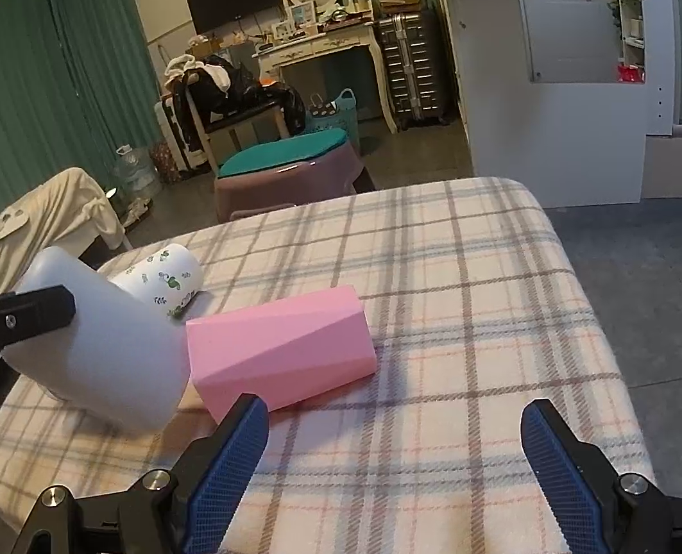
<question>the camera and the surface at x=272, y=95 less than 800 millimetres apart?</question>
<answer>no</answer>
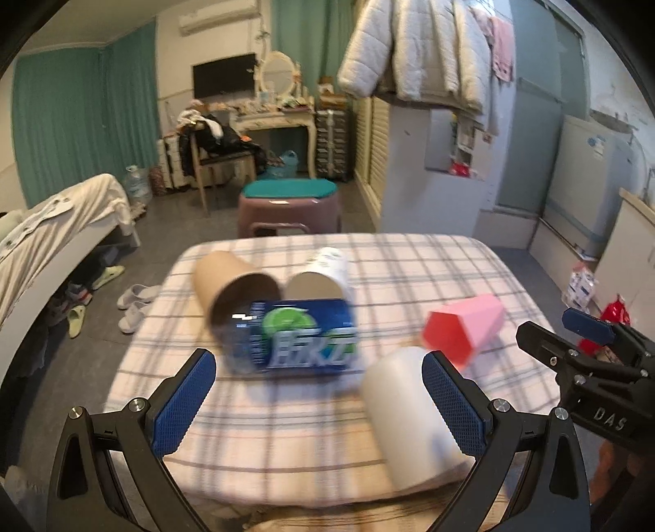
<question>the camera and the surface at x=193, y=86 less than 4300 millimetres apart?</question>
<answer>yes</answer>
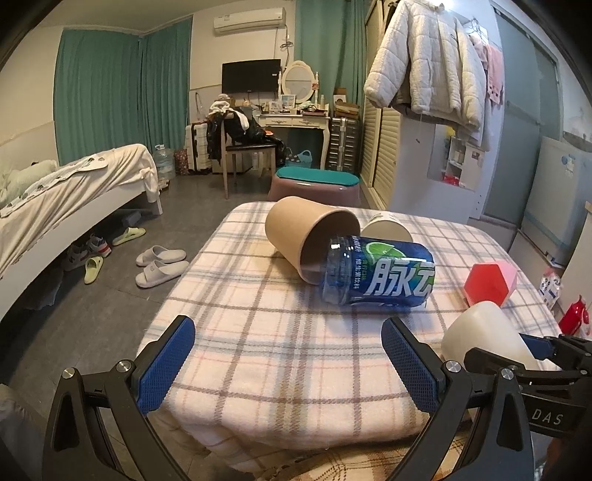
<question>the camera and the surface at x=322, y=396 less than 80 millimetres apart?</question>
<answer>no</answer>
